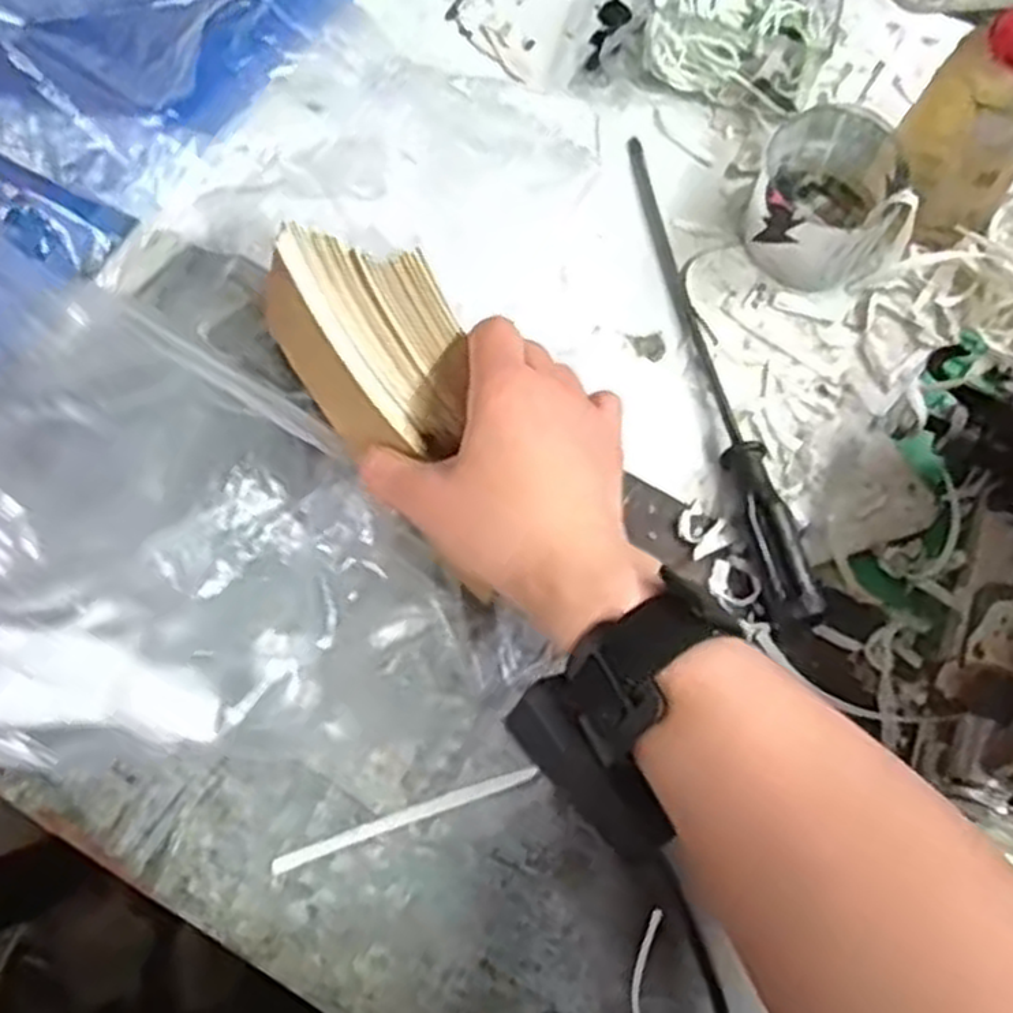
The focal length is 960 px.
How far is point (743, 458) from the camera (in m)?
0.443
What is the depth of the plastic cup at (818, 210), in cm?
47.4
